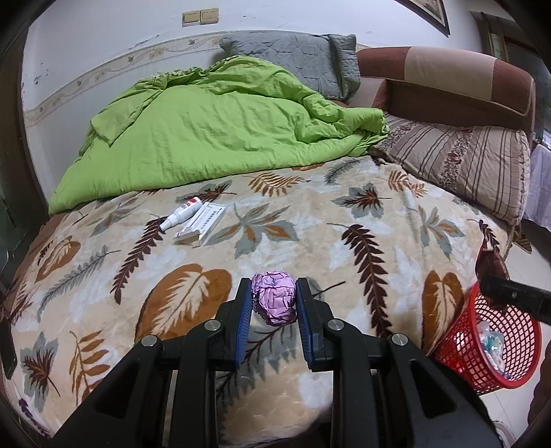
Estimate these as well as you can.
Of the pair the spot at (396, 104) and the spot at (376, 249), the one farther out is the spot at (396, 104).
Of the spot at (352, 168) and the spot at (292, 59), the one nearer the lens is the spot at (352, 168).
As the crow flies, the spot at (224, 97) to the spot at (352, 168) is 20.8 inches.
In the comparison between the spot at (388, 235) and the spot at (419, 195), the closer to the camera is the spot at (388, 235).
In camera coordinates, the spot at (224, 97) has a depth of 26.1 inches.
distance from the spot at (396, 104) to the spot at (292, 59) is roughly 21.1 inches
